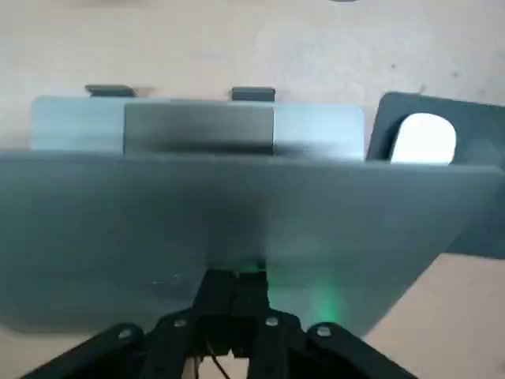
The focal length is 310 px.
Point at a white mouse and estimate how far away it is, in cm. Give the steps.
Location: (427, 136)
Edges: (396, 137), (456, 139)
Apparent span = sqrt((456 - 396)^2 + (139 - 137)^2) = 60 px
Physical span: about 5.9 cm
Depth = focal length * physical span / apparent span = 310 * 5.9 / 60 = 30.5 cm
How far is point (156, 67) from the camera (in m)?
0.297
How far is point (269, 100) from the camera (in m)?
0.292
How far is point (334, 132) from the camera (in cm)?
28.5
